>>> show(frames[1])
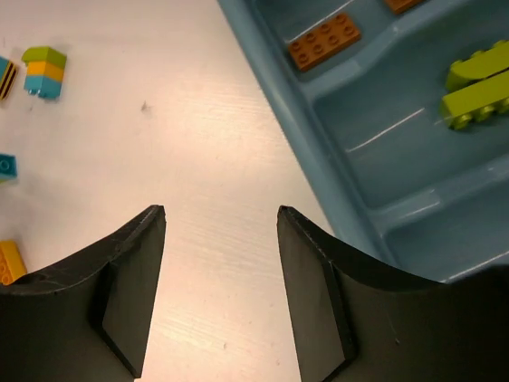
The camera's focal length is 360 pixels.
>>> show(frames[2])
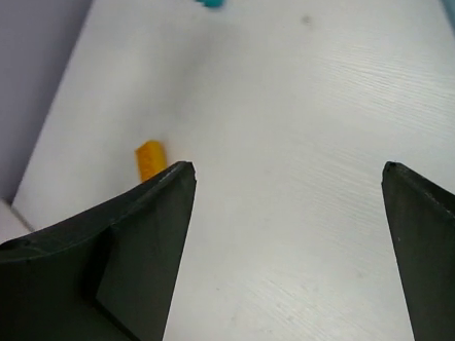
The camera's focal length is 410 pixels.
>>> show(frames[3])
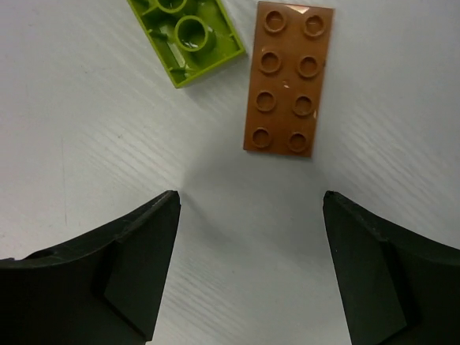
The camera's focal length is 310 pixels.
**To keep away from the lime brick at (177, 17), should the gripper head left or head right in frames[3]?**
right

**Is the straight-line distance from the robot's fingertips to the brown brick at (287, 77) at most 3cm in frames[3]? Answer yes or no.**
no

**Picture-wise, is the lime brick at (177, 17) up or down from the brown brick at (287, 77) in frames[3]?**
up

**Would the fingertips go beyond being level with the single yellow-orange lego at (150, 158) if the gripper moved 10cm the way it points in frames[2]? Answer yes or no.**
no

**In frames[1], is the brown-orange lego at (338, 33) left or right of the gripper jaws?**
right

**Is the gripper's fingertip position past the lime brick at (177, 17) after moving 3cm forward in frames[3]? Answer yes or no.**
no

